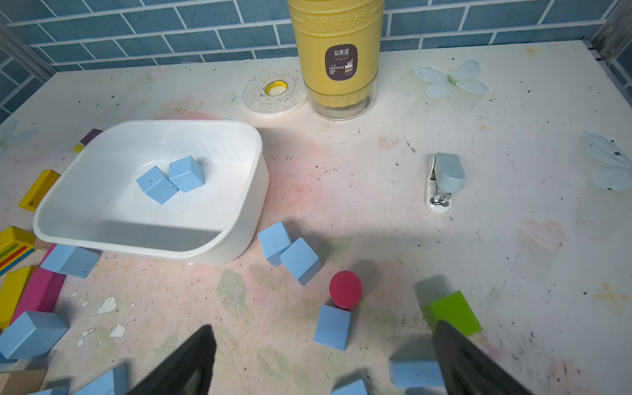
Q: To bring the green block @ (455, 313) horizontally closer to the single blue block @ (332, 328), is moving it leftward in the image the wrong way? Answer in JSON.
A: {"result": "no"}
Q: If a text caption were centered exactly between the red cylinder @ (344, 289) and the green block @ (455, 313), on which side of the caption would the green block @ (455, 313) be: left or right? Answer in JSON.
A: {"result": "right"}
